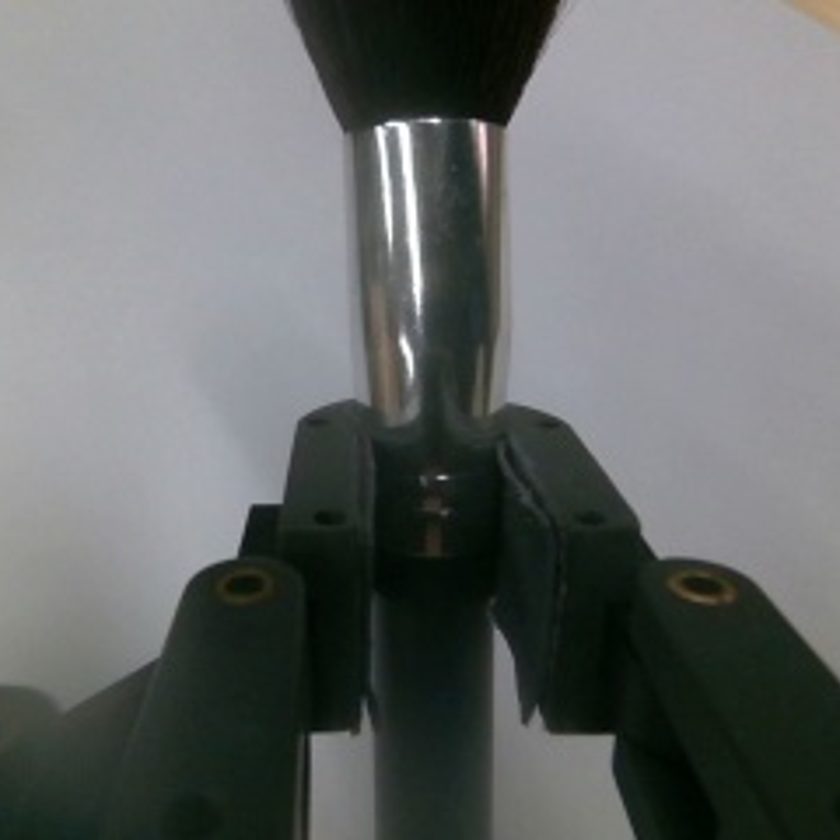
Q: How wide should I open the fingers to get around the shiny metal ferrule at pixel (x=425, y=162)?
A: 15 mm
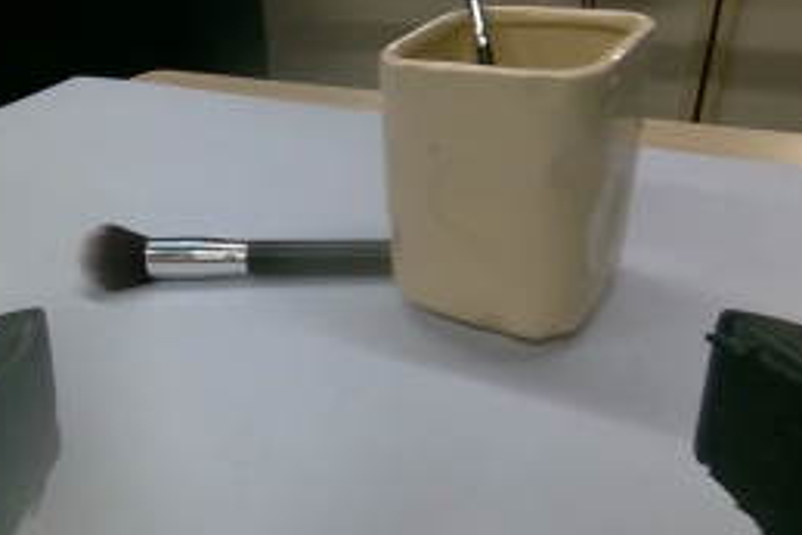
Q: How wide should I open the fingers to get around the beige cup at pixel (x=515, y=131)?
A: 93 mm
